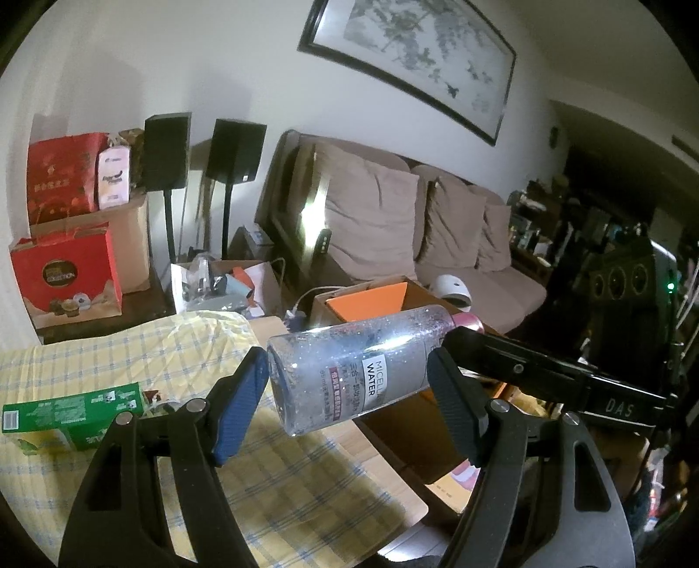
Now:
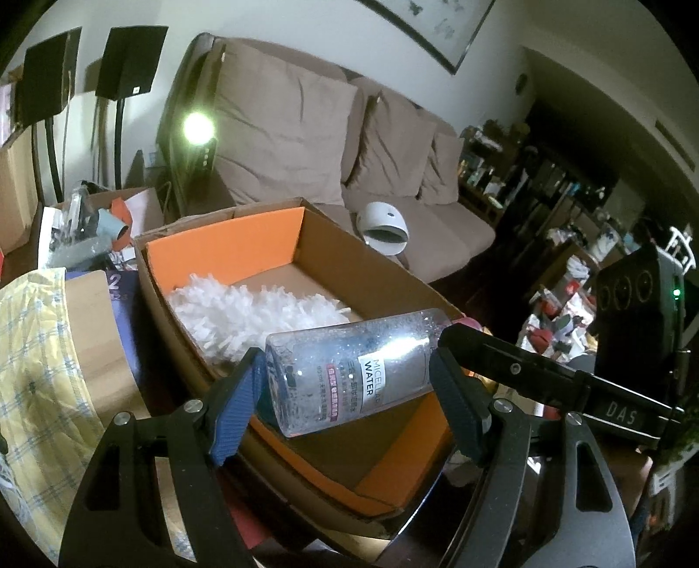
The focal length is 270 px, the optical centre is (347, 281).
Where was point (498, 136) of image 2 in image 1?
[541, 196]
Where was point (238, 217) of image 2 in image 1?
[371, 288]
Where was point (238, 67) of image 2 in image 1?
[329, 165]
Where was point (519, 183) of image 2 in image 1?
[565, 238]
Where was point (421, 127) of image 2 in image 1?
[474, 202]
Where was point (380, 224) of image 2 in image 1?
[449, 293]
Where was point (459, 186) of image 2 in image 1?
[511, 251]
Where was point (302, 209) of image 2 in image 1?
[406, 283]
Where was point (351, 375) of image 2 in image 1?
moved
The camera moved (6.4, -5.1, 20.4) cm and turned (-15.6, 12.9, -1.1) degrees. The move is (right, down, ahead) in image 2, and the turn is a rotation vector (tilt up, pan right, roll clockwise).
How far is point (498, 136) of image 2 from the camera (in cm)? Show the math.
In image 1: (541, 196)
Lens distortion: too large to triangulate
Depth by eye: about 221.2 cm
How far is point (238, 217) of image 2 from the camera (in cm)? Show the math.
In image 1: (371, 288)
Lens distortion: too large to triangulate
Depth by eye: about 30.8 cm
